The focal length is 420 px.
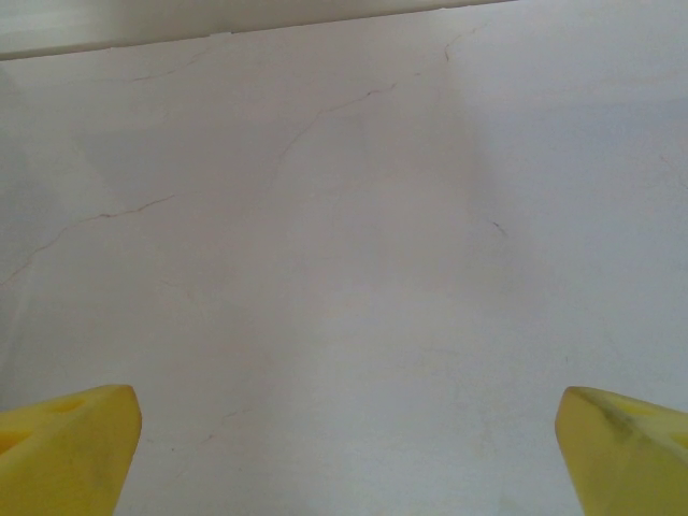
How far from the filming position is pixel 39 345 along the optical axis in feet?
0.67

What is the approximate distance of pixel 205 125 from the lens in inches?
11.95

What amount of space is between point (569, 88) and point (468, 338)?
0.19 m

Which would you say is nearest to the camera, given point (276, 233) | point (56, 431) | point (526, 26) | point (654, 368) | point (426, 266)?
point (56, 431)

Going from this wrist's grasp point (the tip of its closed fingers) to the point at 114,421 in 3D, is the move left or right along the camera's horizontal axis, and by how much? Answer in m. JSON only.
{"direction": "left", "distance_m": 0.048}

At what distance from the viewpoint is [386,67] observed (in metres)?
0.31

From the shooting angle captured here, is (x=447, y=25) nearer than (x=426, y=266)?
No

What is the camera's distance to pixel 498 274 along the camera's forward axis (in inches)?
7.38

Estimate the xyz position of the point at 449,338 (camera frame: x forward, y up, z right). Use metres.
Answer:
(0.172, -0.033, 0.044)

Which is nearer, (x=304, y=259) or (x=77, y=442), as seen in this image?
(x=77, y=442)

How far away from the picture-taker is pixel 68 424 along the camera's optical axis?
73 millimetres

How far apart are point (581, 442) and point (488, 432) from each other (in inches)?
2.61

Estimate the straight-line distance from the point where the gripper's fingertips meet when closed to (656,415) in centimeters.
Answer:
5.9

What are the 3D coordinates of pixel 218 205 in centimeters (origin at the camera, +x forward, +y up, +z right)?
(24.5, 3.0, -7.1)

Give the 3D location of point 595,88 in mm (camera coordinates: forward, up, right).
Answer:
(260, 105, 157)

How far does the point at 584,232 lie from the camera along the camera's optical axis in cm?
19.4

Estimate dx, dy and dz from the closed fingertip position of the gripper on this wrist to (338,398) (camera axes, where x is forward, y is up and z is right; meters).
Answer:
(0.070, -0.021, -0.003)

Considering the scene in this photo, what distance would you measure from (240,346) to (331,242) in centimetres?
6.8

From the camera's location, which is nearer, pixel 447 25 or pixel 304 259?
pixel 304 259

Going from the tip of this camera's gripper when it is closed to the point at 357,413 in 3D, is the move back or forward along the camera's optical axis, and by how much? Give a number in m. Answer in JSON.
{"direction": "forward", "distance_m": 0.065}

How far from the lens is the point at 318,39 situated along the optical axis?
0.36 meters

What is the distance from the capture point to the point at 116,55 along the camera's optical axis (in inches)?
16.30

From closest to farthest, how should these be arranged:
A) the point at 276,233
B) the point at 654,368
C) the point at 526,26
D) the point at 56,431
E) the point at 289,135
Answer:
the point at 56,431 < the point at 654,368 < the point at 276,233 < the point at 289,135 < the point at 526,26

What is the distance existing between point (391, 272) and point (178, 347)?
103mm

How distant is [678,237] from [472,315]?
0.10 meters

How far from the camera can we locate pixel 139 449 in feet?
0.54

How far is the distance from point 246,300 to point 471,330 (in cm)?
10.2
